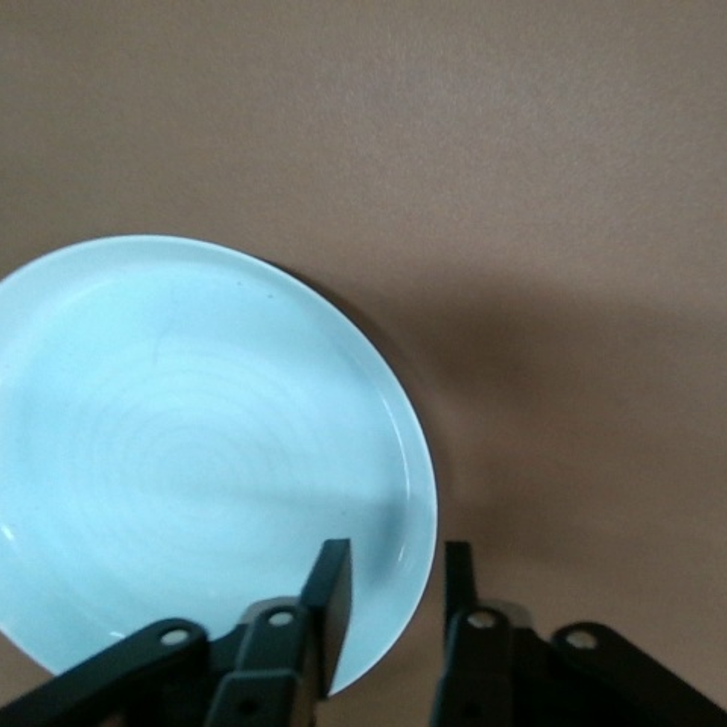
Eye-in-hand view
The approach-axis offset between the TCP and the plate seen at x=173, y=420 is 6 centimetres.
In the tool frame, the up-or-down offset from the tool line to the plate seen at x=173, y=420 is 3 centimetres up.
Taken left-right from the claw, the plate seen at x=173, y=420 is located 9 centimetres left.
